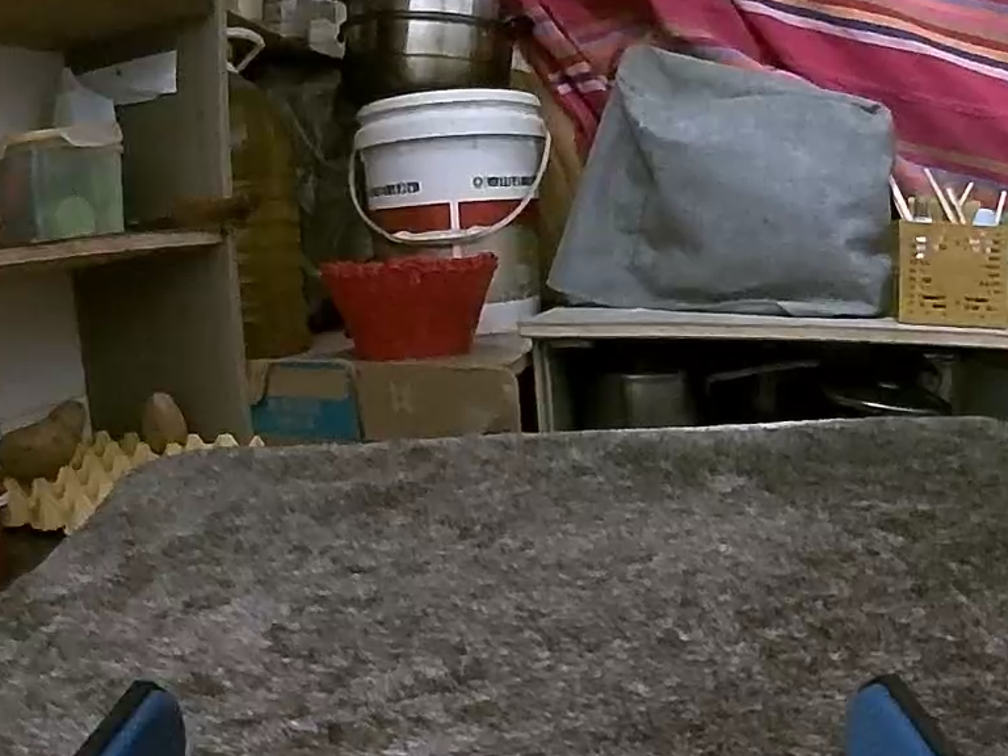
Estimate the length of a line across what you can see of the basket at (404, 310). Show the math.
True size: about 18.2 cm
Edges: (339, 312), (482, 303)
Size in the image = sqrt((482 - 339)^2 + (312 - 303)^2) = 143 px
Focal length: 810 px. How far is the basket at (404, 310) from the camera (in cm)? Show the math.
Distance from the camera = focal length * true size / size in the image = 810 * 18.2 / 143 = 103.1 cm
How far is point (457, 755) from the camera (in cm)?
27.1
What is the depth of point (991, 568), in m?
0.369
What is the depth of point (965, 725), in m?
0.252
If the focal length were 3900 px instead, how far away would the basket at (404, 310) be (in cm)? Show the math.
Distance from the camera = focal length * true size / size in the image = 3900 * 18.2 / 143 = 496.4 cm
